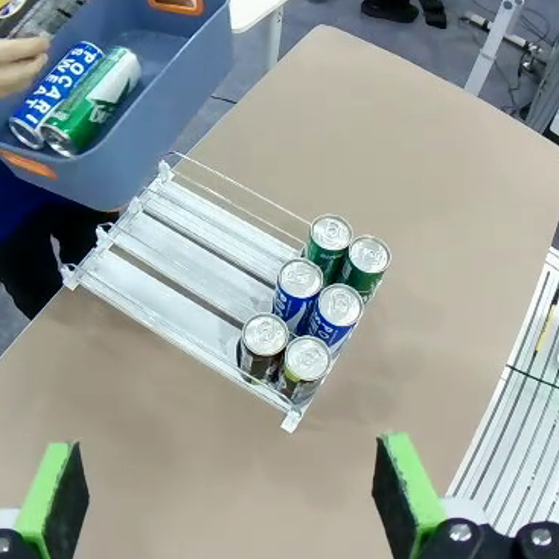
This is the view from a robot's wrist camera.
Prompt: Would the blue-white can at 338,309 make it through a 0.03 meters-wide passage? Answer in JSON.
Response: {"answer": false}

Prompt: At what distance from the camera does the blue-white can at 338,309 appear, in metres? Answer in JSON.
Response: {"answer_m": 0.602}

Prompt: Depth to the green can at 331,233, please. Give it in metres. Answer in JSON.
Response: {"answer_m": 0.648}

